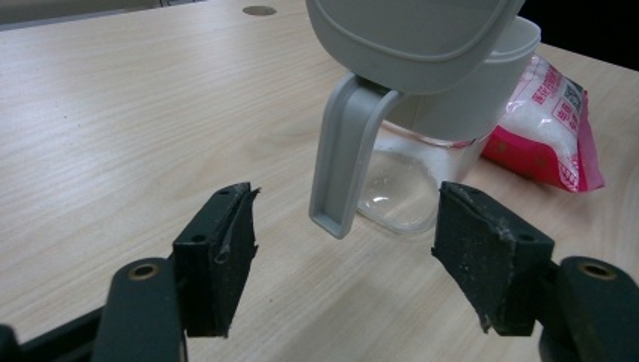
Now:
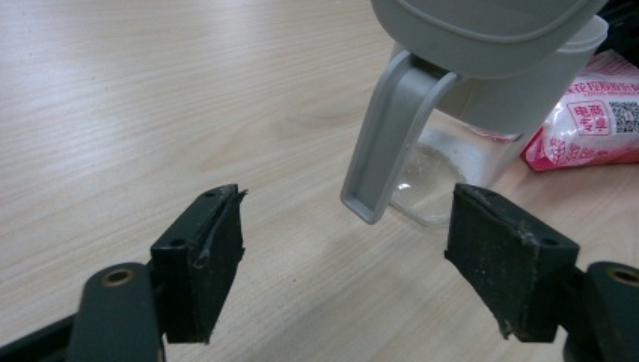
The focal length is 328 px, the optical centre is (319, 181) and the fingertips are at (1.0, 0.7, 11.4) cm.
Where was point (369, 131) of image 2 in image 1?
[326, 150]
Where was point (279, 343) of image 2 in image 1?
out of view
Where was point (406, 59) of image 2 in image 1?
[351, 80]
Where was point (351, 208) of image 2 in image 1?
[321, 225]
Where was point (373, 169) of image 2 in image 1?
[334, 186]
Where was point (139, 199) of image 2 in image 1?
[116, 234]
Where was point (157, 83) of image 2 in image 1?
[130, 116]
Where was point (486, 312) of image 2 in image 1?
[460, 314]
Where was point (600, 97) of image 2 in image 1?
[554, 91]
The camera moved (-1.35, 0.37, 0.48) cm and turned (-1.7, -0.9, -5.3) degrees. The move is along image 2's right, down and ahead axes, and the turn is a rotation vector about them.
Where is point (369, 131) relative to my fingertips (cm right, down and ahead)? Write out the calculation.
In image 1: (326, 150)
Lens distortion: small
Without the rotation = (326, 150) rotated by (1.7, 0.9, 5.3) degrees = (334, 141)
Disparity in x = 334 - 369 = -35 px
Pixels from centre = 334 - 319 = 15 px
Depth = (focal length × move right - pixels from centre × move ahead) / disparity = (328 × (-1.35) - 15 × 0.48) / (-35) = (-442.8 - 7.2) / (-35) = -450 / (-35) = 12.9 cm
Right of the camera = (x - centre x) × depth / focal length = (369 - 319) × 12.9 / 328 = 2.0 cm
Down from the camera = (y - centre y) × depth / focal length = (131 - 181) × 12.9 / 328 = -2.0 cm
From the fingertips = (right, down, depth) - fingertips = (2.0, -2.0, 12.9) - (1.0, 0.7, 11.4) = (1.0, -2.7, 1.5) cm
If I closed now, would that point be between the fingertips? no
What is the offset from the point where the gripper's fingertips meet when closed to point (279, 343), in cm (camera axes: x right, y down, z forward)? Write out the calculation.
In image 1: out of view, so can't triangulate
Depth by eye ≈ 12.9 cm
Right of the camera = (x - centre x) × depth / focal length = (279 - 319) × 12.9 / 328 = -1.6 cm
Down from the camera = (y - centre y) × depth / focal length = (343 - 181) × 12.9 / 328 = 6.4 cm
From the fingertips = (right, down, depth) - fingertips = (-1.6, 6.4, 12.9) - (1.0, 0.7, 11.4) = (-2.6, 5.7, 1.5) cm
If I closed now, would that point be between the fingertips? no
